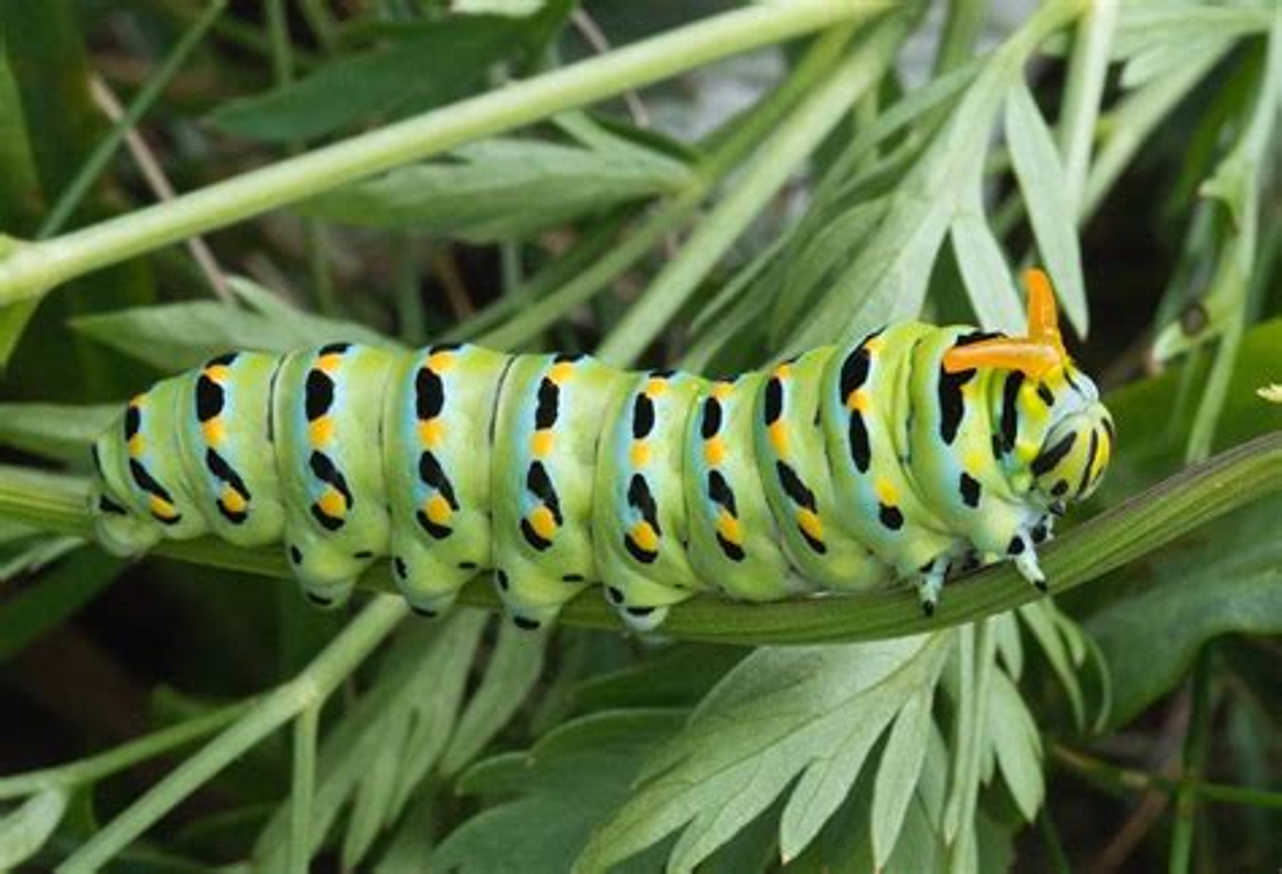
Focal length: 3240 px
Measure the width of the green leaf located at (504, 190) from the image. Approximately 0.5 centimetres.
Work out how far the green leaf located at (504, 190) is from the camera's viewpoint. Approximately 15.8 centimetres.
